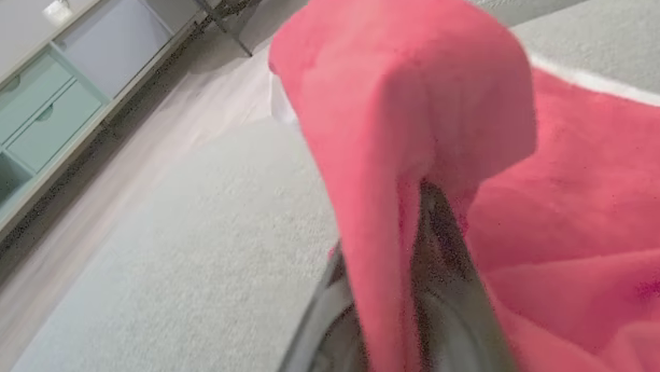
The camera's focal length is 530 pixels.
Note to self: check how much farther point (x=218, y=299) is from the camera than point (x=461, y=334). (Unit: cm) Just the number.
26.7
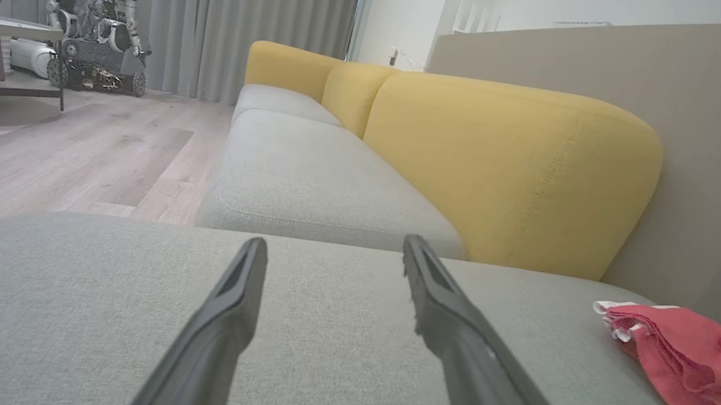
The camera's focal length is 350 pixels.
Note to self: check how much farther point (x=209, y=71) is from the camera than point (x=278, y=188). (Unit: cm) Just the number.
263.4
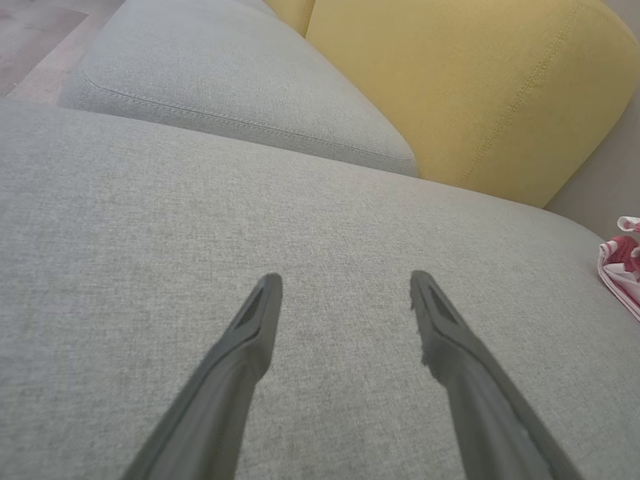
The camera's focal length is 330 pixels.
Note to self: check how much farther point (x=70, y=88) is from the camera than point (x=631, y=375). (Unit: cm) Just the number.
19.9
